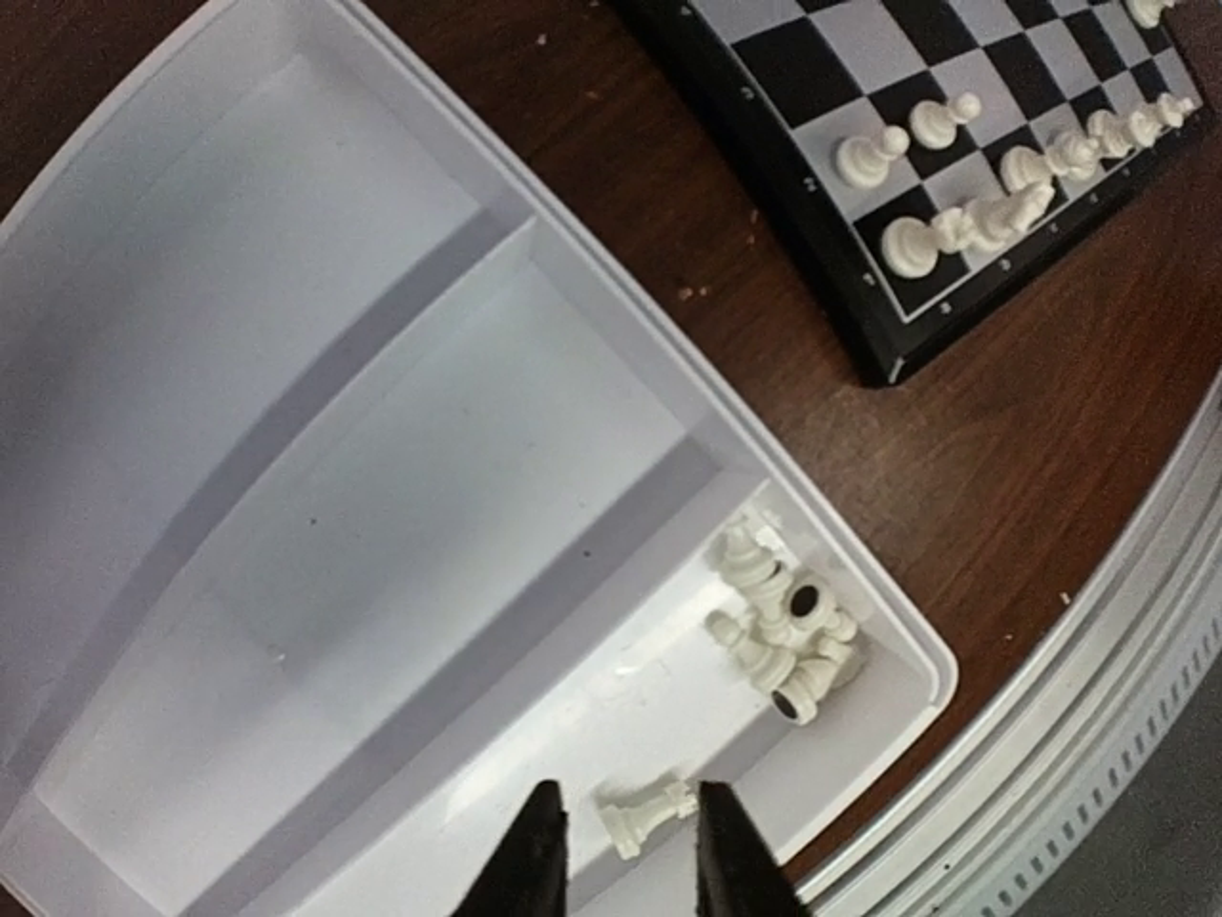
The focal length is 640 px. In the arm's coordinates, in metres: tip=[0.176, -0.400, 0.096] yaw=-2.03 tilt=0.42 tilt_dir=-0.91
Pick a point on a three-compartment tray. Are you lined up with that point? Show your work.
Three-compartment tray: pixel (375, 478)
Going straight down, the gripper lands at: (578, 655)
Offset right in the picture ~ -0.054 m
Offset up in the picture ~ 0.049 m
Picture right, in the arm's axes = (cos(yaw), sin(yaw)) = (cos(-2.03), sin(-2.03)) = (-0.443, -0.896)
Picture up, in the arm's axes = (-sin(yaw), cos(yaw)) = (0.896, -0.443)
Move = offset right * picture right + offset up * picture up = -0.054 * (-0.443, -0.896) + 0.049 * (0.896, -0.443) = (0.068, 0.027) m
Goal = tip + move = (0.176, -0.400) + (0.068, 0.027) = (0.244, -0.373) m
Length of the move = sqrt(0.068**2 + 0.027**2) = 0.073 m
Lined up (within 0.02 m)? 0.073 >= 0.02, so no
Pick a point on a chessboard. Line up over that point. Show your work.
Chessboard: pixel (787, 77)
Going straight down, the gripper lands at: (578, 655)
Offset right in the picture ~ 0.056 m
Offset up in the picture ~ 0.166 m
Picture right, in the arm's axes = (cos(yaw), sin(yaw)) = (cos(-2.03), sin(-2.03)) = (-0.443, -0.896)
Picture up, in the arm's axes = (-sin(yaw), cos(yaw)) = (0.896, -0.443)
Move = offset right * picture right + offset up * picture up = 0.056 * (-0.443, -0.896) + 0.166 * (0.896, -0.443) = (0.124, -0.124) m
Goal = tip + move = (0.176, -0.400) + (0.124, -0.124) = (0.300, -0.524) m
Length of the move = sqrt(0.124**2 + (-0.124)**2) = 0.175 m
Lined up to begin with (within 0.02 m)? 0.175 >= 0.02, so no
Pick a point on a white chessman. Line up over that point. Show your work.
White chessman: pixel (936, 123)
Going straight down, the gripper lands at: (578, 655)
Offset right in the picture ~ 0.105 m
Offset up in the picture ~ 0.160 m
Picture right, in the arm's axes = (cos(yaw), sin(yaw)) = (cos(-2.03), sin(-2.03)) = (-0.443, -0.896)
Picture up, in the arm's axes = (-sin(yaw), cos(yaw)) = (0.896, -0.443)
Move = offset right * picture right + offset up * picture up = 0.105 * (-0.443, -0.896) + 0.160 * (0.896, -0.443) = (0.097, -0.165) m
Goal = tip + move = (0.176, -0.400) + (0.097, -0.165) = (0.273, -0.565) m
Length of the move = sqrt(0.097**2 + (-0.165)**2) = 0.191 m
Lined up to begin with (within 0.02 m)? 0.191 >= 0.02, so no
